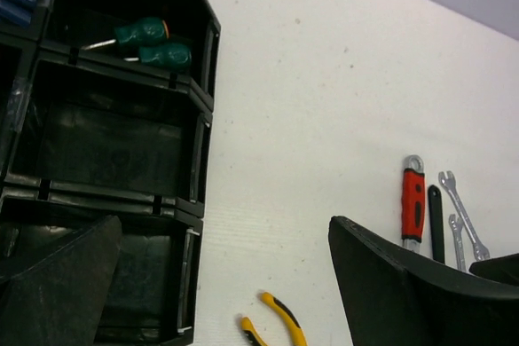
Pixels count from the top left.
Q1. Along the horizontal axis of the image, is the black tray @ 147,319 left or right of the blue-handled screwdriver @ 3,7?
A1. Right

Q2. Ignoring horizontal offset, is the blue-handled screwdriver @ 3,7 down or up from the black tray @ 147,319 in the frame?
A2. Up

